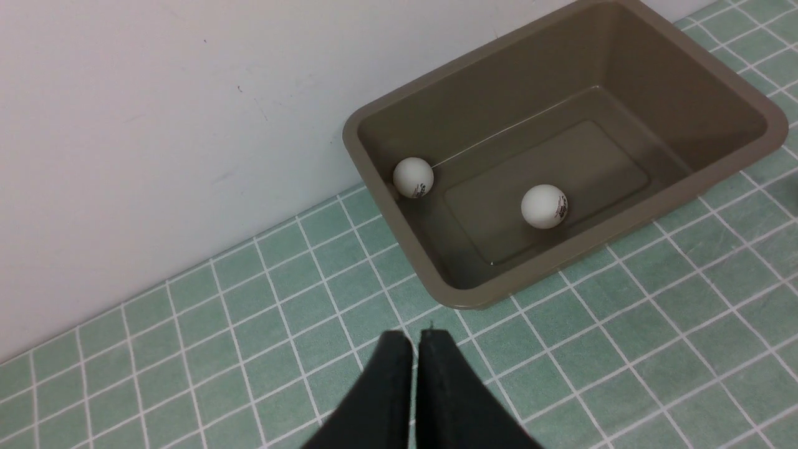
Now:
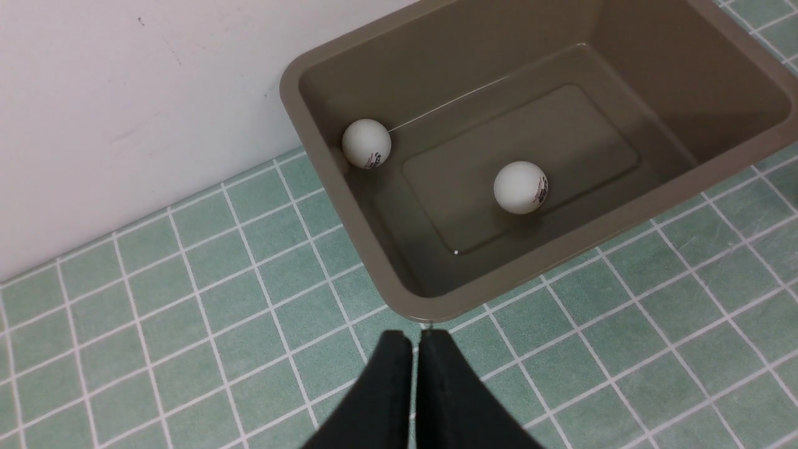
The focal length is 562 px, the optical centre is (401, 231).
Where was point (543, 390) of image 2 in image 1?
[570, 374]
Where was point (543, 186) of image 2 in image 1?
[563, 203]
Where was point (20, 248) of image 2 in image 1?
[139, 271]
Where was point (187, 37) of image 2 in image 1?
[273, 99]
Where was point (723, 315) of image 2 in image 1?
[728, 308]
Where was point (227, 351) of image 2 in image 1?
[304, 349]
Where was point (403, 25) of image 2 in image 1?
[440, 79]
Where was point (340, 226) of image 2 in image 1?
[393, 245]
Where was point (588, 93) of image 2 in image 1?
[602, 126]
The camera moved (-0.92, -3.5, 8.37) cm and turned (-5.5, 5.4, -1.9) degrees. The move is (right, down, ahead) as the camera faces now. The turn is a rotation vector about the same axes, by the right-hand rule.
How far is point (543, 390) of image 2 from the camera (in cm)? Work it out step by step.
In image 1: (570, 374)
Lens distortion: small
Without the rotation = (570, 374) rotated by (5.5, -5.4, 1.9) degrees = (507, 320)
Parallax in y = 320 - 390 = -70 px
Pixels from centre = 320 - 231 = 89 px
Depth = (focal length × move down - pixels from centre × move ahead) / parallax = (562 × (-3.5) - 89 × 8.37) / (-70) = (-1967 - 744.93) / (-70) = -2711.93 / (-70) = 38.7 cm
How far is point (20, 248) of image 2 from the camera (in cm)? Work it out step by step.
In image 1: (139, 271)
Lens distortion: small
Without the rotation = (139, 271) rotated by (5.5, -5.4, 1.9) degrees = (71, 208)
Parallax in x = 71 - 20 = 51 px
Pixels from centre = 71 - 401 = -330 px
Depth = (focal length × move right - pixels from centre × move ahead) / parallax = (562 × (-0.92) - (-330) × 8.37) / 51 = (-517.04 - (-2762.1)) / 51 = 2245.06 / 51 = 44.0 cm
